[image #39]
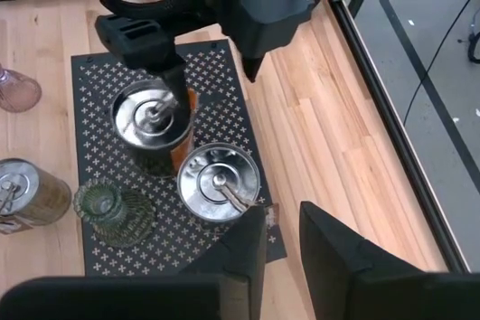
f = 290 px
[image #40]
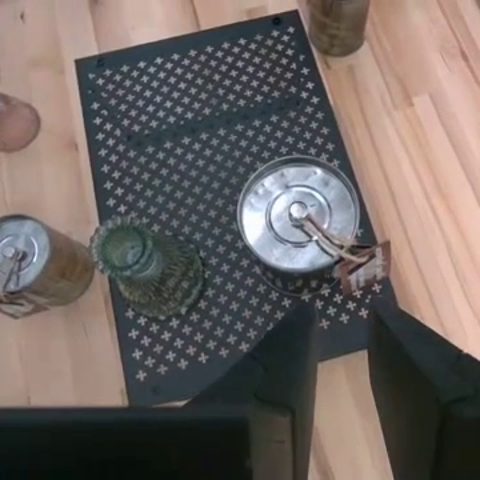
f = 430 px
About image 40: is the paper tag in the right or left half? right
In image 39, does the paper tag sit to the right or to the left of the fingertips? left
